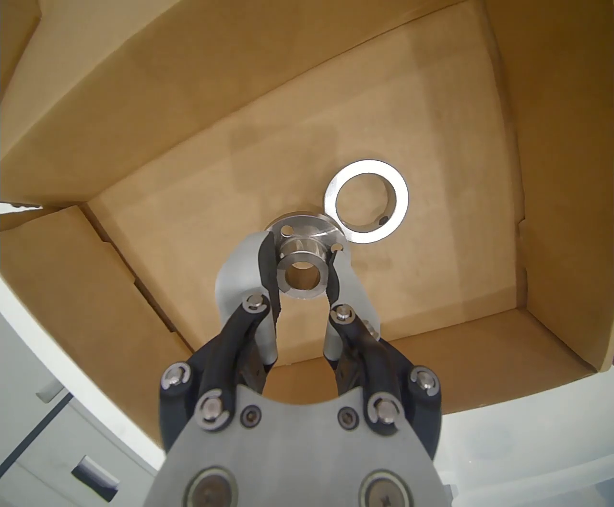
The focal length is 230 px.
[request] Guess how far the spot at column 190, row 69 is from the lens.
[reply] Roughly 3.9 in.
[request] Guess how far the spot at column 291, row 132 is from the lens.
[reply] Roughly 5.5 in.
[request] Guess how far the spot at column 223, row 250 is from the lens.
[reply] Roughly 6.9 in.
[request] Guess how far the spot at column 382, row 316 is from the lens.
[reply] Roughly 7.2 in.
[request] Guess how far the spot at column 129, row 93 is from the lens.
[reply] Roughly 3.9 in.
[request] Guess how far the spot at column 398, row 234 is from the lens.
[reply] Roughly 6.1 in.
